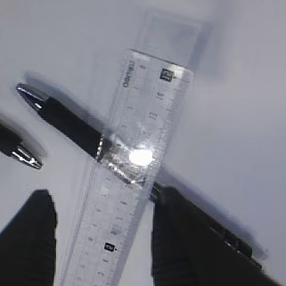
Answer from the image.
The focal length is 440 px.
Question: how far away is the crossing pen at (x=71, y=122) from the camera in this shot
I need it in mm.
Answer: Maybe 206 millimeters.

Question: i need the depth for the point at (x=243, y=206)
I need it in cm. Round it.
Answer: Around 22 centimeters.

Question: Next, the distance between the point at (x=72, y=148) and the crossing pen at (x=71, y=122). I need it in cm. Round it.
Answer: Looks like 2 centimeters.

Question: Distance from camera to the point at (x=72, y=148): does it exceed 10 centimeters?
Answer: Yes

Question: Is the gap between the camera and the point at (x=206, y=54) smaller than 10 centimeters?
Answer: No

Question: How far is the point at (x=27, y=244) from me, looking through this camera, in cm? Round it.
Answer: I'd estimate 9 centimeters.

